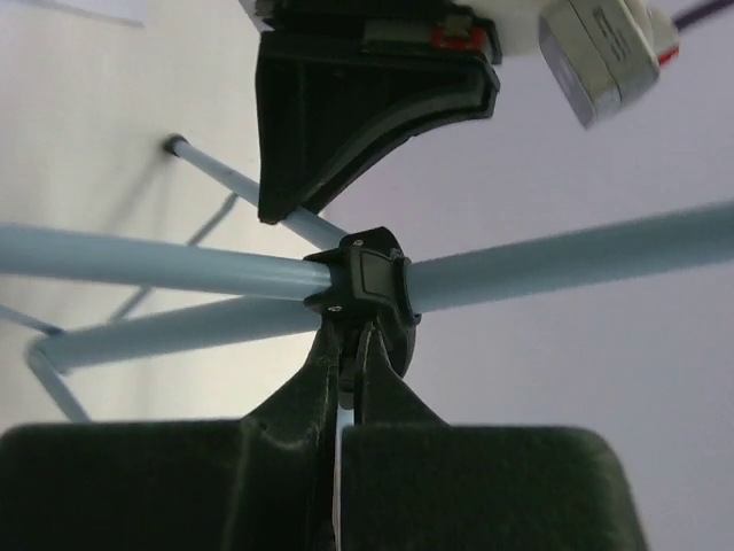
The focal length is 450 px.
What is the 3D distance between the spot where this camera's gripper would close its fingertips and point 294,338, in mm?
427

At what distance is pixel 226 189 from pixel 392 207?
0.31 m

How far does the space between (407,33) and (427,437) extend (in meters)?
0.18

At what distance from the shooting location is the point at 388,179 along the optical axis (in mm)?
740

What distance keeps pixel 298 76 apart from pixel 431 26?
6.3 centimetres

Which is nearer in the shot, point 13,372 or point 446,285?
point 446,285

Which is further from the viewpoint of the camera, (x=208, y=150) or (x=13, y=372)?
(x=208, y=150)

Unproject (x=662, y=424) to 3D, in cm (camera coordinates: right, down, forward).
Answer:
(31.7, 15.8, 48.3)

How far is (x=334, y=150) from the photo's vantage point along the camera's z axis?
20.7cm

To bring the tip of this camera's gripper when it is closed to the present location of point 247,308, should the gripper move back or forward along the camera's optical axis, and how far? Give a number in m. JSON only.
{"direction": "forward", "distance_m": 0.024}

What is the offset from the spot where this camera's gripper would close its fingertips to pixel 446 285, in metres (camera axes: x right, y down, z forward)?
(0.032, -0.017, 0.005)

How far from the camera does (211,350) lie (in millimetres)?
410

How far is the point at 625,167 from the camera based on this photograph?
1.977 feet

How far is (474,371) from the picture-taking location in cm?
57.8

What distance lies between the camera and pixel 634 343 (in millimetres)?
522

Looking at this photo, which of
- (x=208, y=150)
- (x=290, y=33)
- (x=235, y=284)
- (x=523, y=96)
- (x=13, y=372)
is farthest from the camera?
(x=523, y=96)

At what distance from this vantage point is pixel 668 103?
60.3 centimetres

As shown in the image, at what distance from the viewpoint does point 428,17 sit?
172mm

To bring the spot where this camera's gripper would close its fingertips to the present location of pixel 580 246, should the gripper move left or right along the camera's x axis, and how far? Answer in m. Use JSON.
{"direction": "right", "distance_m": 0.074}

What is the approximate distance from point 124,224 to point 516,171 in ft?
1.74

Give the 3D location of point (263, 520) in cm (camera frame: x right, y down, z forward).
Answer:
(-1.0, 2.3, 4.2)

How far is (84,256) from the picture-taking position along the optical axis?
108 millimetres

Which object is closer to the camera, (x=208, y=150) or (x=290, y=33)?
(x=290, y=33)

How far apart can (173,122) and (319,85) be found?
27.5 cm

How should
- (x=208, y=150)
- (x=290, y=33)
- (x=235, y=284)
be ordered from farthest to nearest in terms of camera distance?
(x=208, y=150) > (x=290, y=33) > (x=235, y=284)

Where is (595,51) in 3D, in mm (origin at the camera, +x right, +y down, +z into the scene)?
(77, -77, 151)

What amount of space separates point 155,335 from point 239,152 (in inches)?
14.63
